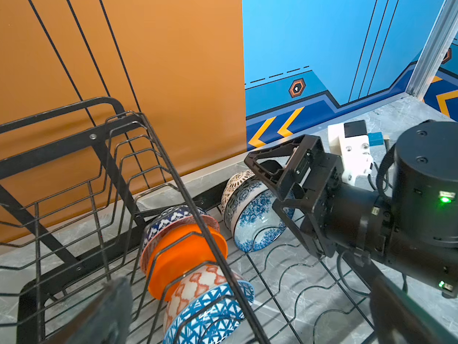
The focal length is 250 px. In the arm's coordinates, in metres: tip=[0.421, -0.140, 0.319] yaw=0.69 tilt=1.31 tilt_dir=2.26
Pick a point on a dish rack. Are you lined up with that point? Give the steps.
Dish rack: at (47, 277)
Where the gripper would land, going straight down: (251, 337)
Gap right in the image ≈ -0.275 m
Gap up in the image ≈ 0.109 m
Image right, in the arm's axes = (cos(yaw), sin(yaw)) = (cos(0.69), sin(0.69)) = (0.771, 0.637)
Image up, in the arm's axes = (-sin(yaw), cos(yaw)) = (-0.637, 0.771)
Move = gap right · image right + gap up · image up = -0.275 · (0.771, 0.637) + 0.109 · (-0.637, 0.771) = (-0.281, -0.091) m
Goal = tip + move = (0.421, -0.140) + (-0.281, -0.091) = (0.140, -0.231) m
Length of the move = √((-0.281)² + (-0.091)²) = 0.295 m
Lined up (within 0.02 m)? 0.295 ≥ 0.02, so no
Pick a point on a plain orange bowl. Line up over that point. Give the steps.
Plain orange bowl: at (191, 253)
Where the gripper would land, going straight down: (251, 337)
Gap right in the image ≈ -0.076 m
Gap up in the image ≈ 0.121 m
Image right, in the arm's axes = (cos(yaw), sin(yaw)) = (cos(0.69), sin(0.69)) = (0.771, 0.637)
Image up, in the arm's axes = (-sin(yaw), cos(yaw)) = (-0.637, 0.771)
Move = gap right · image right + gap up · image up = -0.076 · (0.771, 0.637) + 0.121 · (-0.637, 0.771) = (-0.136, 0.045) m
Goal = tip + move = (0.421, -0.140) + (-0.136, 0.045) = (0.285, -0.095) m
Length of the move = √((-0.136)² + 0.045²) = 0.143 m
Lined up to begin with (within 0.02 m)? 0.143 ≥ 0.02, so no
